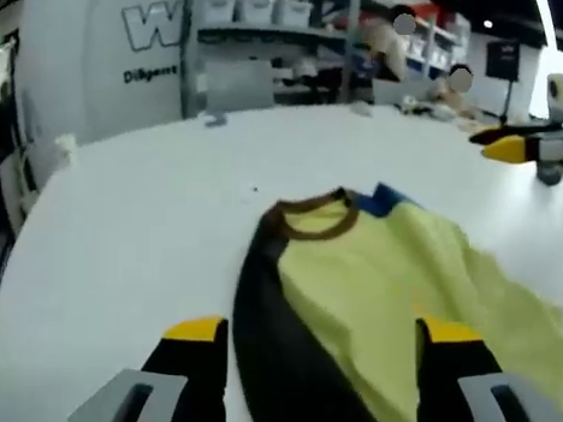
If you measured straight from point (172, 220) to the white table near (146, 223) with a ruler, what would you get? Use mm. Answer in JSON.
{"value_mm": 43}
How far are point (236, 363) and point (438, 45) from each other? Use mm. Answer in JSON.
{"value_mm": 4323}
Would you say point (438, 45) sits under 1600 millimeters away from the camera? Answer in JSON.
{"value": false}
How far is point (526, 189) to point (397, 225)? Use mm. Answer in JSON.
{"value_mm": 564}
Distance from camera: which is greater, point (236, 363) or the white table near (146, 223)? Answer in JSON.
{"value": "white table near (146, 223)"}
